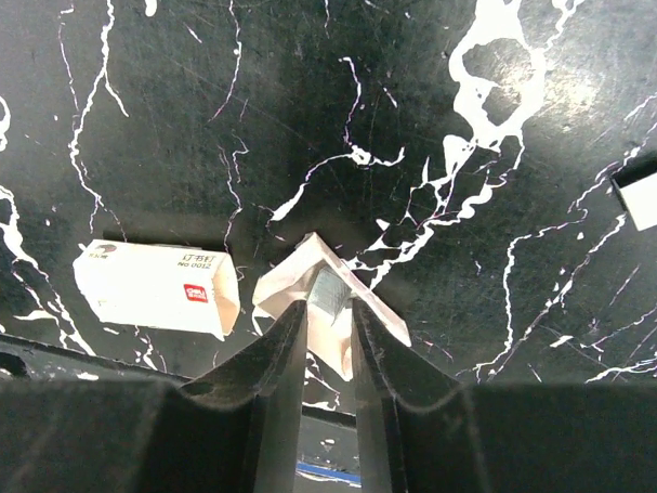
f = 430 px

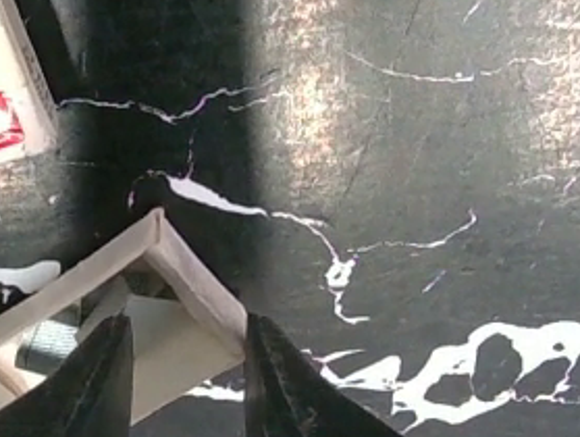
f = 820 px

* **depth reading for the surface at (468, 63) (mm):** 147
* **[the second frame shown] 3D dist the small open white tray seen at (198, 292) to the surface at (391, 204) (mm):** 41
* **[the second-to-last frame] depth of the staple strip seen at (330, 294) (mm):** 151
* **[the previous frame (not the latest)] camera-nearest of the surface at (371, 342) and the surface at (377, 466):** surface at (377, 466)
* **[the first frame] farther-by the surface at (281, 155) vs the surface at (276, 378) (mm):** 49
